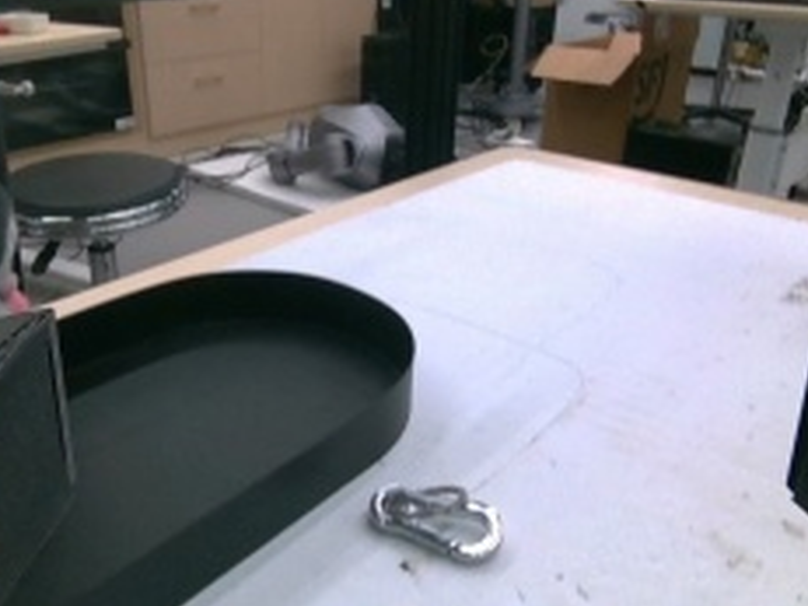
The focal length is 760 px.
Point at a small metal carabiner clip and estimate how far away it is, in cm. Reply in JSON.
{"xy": [438, 520], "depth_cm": 27.3}
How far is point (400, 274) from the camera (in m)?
0.482
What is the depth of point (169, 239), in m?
2.212
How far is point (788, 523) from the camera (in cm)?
28.2
